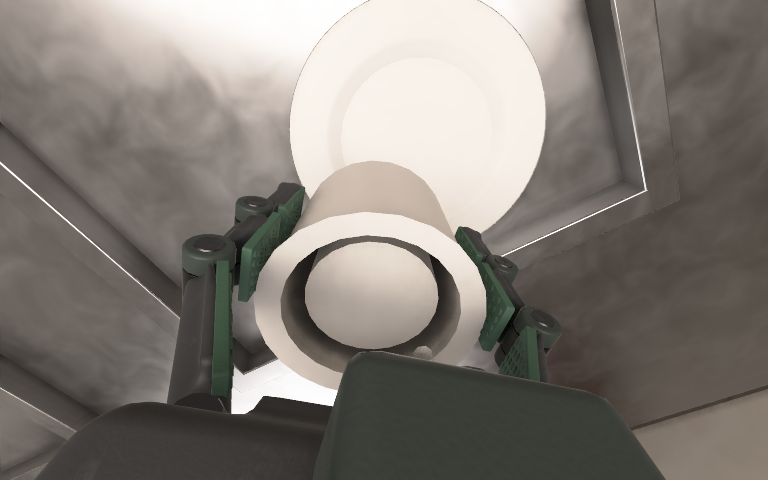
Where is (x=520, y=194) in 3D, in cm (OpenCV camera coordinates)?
(15.2, -5.1, 35.5)

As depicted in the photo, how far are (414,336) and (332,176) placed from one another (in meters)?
0.098

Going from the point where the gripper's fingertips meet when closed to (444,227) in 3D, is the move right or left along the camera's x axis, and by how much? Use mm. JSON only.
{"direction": "right", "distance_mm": 29}

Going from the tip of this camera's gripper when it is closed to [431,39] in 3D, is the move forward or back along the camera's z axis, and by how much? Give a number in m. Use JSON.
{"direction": "forward", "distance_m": 0.114}

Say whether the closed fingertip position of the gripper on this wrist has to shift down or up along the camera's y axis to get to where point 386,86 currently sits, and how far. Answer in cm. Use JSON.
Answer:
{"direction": "up", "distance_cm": 14.8}

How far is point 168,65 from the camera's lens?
302 millimetres

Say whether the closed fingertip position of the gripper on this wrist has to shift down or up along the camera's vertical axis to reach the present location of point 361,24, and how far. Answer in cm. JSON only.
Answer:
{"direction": "up", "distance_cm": 18.7}

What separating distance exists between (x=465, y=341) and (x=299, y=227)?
0.287 feet

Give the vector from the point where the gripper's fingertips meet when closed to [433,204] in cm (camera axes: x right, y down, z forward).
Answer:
(2.7, -1.6, -1.4)

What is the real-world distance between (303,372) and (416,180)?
114 mm

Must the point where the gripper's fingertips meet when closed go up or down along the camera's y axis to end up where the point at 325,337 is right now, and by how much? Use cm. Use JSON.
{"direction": "down", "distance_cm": 5.1}

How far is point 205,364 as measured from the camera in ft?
0.229

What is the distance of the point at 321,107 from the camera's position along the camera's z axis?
310 mm

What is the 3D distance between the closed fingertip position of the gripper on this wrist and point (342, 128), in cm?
19.6

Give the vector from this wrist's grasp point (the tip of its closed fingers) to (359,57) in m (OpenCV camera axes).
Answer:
(-0.020, -0.165, 0.119)

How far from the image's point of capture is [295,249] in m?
0.118

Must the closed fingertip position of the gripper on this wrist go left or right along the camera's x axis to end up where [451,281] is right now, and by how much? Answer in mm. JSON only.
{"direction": "right", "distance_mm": 35}

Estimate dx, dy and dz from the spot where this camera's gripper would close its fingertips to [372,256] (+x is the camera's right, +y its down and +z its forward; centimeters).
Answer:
(-0.2, 0.8, -3.9)

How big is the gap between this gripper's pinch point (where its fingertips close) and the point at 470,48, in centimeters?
22.4

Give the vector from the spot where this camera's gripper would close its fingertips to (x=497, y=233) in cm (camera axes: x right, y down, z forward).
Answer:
(14.3, -0.7, 22.3)
